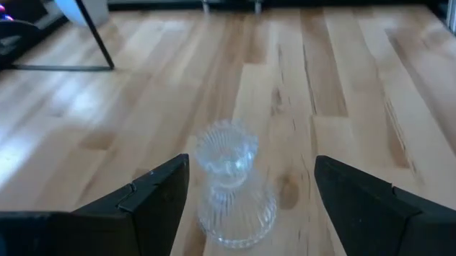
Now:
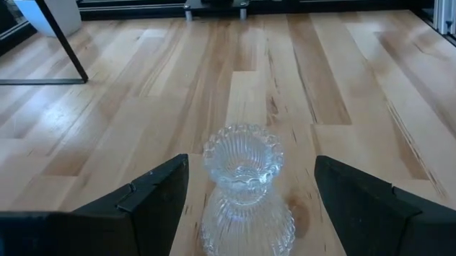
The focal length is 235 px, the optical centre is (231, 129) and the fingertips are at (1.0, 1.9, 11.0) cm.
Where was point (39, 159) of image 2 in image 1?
[75, 134]
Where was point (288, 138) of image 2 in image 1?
[289, 128]
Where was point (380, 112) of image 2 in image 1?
[377, 106]
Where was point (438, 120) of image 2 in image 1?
[430, 115]
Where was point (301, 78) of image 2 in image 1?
[306, 72]
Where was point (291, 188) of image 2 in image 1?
[287, 169]
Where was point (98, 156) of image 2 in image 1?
[123, 134]
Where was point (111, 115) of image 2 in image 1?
[135, 100]
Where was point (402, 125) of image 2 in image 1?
[395, 118]
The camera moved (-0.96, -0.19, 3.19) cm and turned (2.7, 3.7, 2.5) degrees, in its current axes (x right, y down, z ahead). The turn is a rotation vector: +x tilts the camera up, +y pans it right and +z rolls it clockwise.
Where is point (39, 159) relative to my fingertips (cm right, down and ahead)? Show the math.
In image 1: (75, 134)
Lens distortion: small, but there's too little parallax to triangulate reliably
Depth by eye ≈ 23.4 cm
Right of the camera ≈ -19.5 cm
Down from the camera ≈ 3.0 cm
From the fingertips = (right, down, depth) - fingertips = (-19.5, 3.0, 23.4) - (1.0, 1.9, 11.0) = (-20.5, 1.1, 12.4) cm
Between the fingers? no
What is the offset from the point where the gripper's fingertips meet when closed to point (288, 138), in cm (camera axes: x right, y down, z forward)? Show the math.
In image 1: (289, 128)
Lens distortion: small
Without the rotation = (289, 128) rotated by (-2.7, -3.7, -2.5) degrees = (273, 137)
Shift in x = 273 - 288 = -15 px
Pixels from centre = 273 - 231 = 42 px
Depth = (focal length × move right - pixels from centre × move ahead) / shift = (235 × (-0.96) - 42 × 3.19) / (-15) = (-225.6 - 133.98) / (-15) = -359.58 / (-15) = 24.0 cm
Right of the camera = (x - centre x) × depth / focal length = (288 - 231) × 24.0 / 235 = 5.8 cm
Down from the camera = (y - centre y) × depth / focal length = (138 - 129) × 24.0 / 235 = 0.9 cm
From the fingertips = (right, down, depth) - fingertips = (5.8, 0.9, 24.0) - (1.0, 1.9, 11.0) = (4.8, -1.0, 13.0) cm
Between the fingers? no
